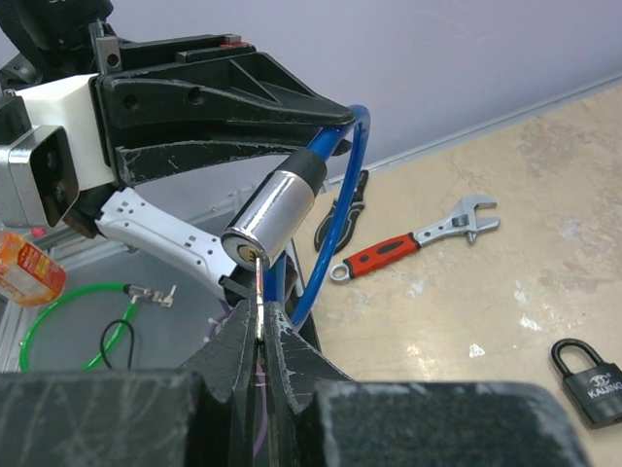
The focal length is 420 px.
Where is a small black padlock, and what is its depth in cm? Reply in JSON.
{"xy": [604, 394], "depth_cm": 40.5}
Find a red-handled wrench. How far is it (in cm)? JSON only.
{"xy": [461, 223], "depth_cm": 59.1}
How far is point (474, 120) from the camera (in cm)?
75.2
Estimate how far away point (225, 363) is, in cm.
8.5
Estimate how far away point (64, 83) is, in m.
0.209
